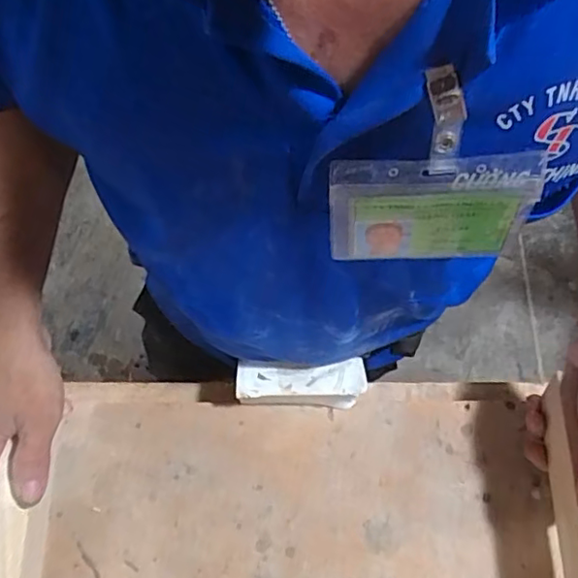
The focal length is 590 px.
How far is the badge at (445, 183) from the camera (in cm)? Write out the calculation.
Edge pixels: (329, 166), (547, 166)
Real span ≈ 10.5 cm
Apparent span = 547 - 329 = 218 px
Depth = focal length * real span / apparent span = 590 * 10.5 / 218 = 28.4 cm
